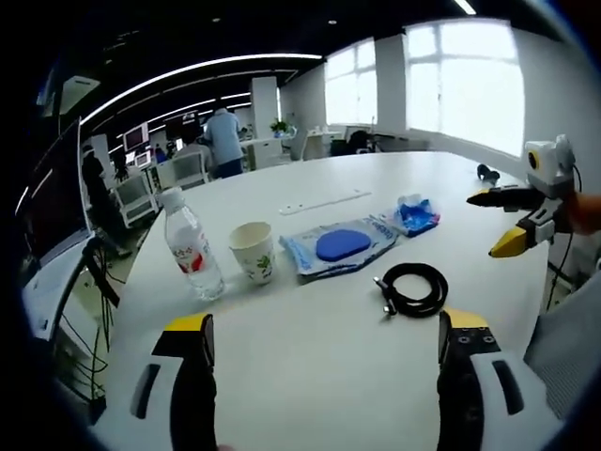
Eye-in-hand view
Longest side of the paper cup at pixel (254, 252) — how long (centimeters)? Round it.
10 cm

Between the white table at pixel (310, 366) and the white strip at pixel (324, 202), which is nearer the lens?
the white table

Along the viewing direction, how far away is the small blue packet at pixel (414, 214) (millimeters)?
441 mm

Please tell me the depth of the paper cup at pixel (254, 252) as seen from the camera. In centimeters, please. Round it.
26 cm

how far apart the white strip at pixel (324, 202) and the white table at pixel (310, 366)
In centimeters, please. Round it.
44 cm

